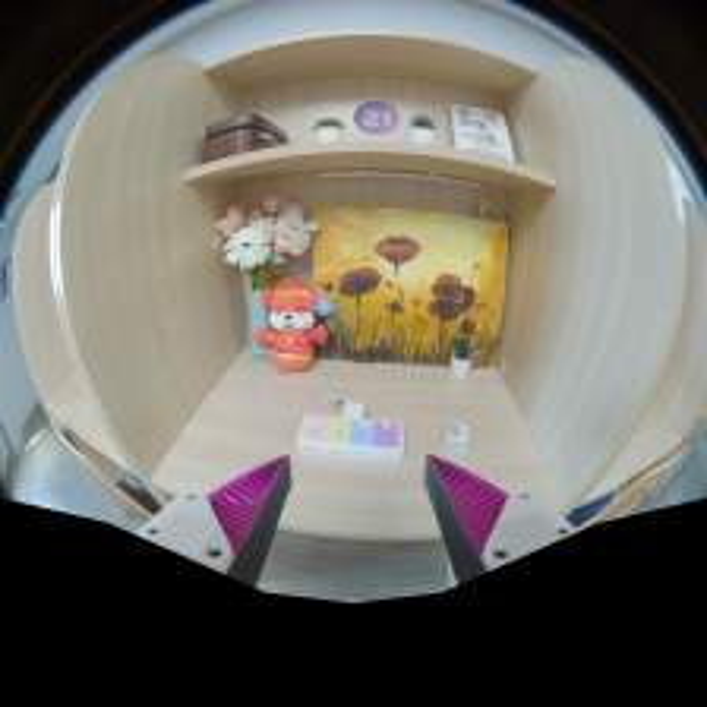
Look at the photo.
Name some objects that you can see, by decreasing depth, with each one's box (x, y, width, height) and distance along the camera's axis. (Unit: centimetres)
1. light blue vase: [249, 290, 22, 73]; 67.0 cm
2. small potted plant: [451, 328, 22, 51]; 66.8 cm
3. poppy flower painting: [312, 208, 196, 158]; 66.0 cm
4. red plush toy: [256, 281, 79, 91]; 65.5 cm
5. flower bouquet: [215, 193, 104, 97]; 56.5 cm
6. small white box: [344, 401, 22, 19]; 52.8 cm
7. small white box: [445, 423, 25, 28]; 46.3 cm
8. white pill organizer box: [297, 417, 107, 44]; 45.7 cm
9. small potted plant: [312, 117, 32, 25]; 40.9 cm
10. small potted plant: [410, 114, 26, 31]; 38.2 cm
11. brown leather box: [202, 114, 85, 47]; 36.6 cm

